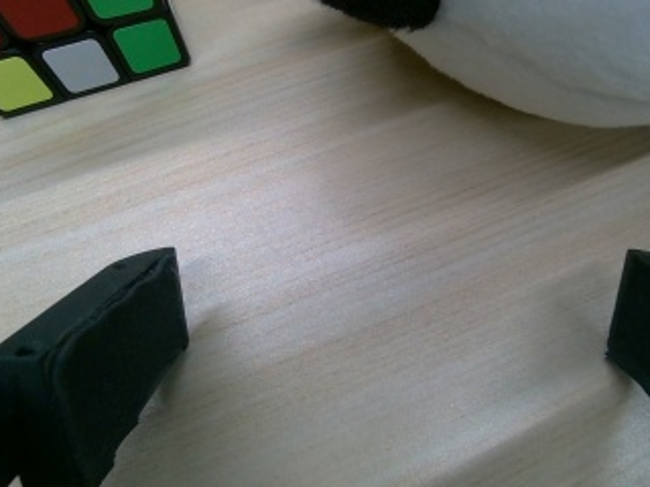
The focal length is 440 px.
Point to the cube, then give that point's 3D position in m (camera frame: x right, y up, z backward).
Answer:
(49,47), at (-0.071, 0.050, -0.118)

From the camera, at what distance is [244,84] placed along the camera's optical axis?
5.24 inches

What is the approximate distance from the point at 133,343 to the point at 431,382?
0.058 meters

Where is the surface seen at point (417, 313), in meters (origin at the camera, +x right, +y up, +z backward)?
(0.021, -0.016, -0.098)

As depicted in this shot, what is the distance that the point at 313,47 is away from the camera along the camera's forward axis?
13.9 cm

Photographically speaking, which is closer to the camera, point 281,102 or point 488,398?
point 488,398

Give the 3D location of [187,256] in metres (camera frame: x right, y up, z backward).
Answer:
(-0.033, -0.003, -0.109)

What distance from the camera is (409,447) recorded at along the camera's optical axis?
8.6 centimetres

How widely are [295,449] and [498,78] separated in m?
0.085

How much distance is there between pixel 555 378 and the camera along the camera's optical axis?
0.294 feet

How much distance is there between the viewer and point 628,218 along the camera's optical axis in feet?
0.344

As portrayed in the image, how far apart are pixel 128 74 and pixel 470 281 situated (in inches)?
4.43

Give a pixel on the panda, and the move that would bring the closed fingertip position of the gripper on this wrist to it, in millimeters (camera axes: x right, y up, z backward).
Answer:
[586, 51], offset (25, 40, 43)

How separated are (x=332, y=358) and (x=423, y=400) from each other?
0.021 m

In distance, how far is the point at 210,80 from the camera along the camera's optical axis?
13.5cm

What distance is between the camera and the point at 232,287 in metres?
0.104

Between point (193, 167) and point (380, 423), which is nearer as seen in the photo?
point (380, 423)

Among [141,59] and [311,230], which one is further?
[141,59]

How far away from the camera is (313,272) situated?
0.343 feet
